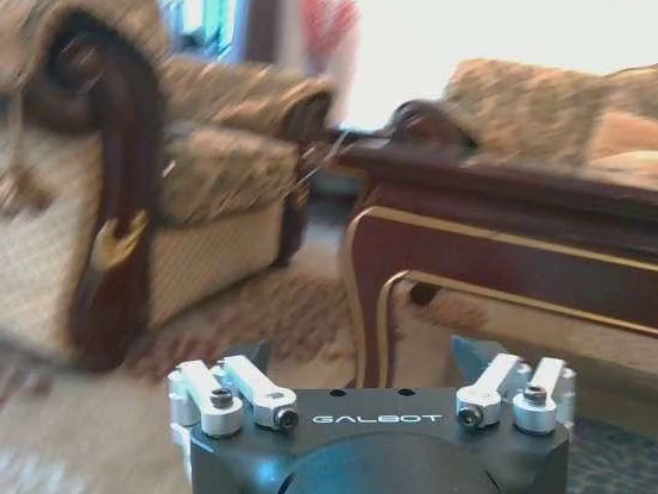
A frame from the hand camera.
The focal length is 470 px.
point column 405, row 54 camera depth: 2.74 m
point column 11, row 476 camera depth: 0.67 m
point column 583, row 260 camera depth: 0.68 m
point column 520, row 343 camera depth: 1.33 m
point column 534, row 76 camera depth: 2.28 m
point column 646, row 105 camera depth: 2.13 m
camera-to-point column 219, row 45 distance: 2.79 m
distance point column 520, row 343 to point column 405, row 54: 2.00 m
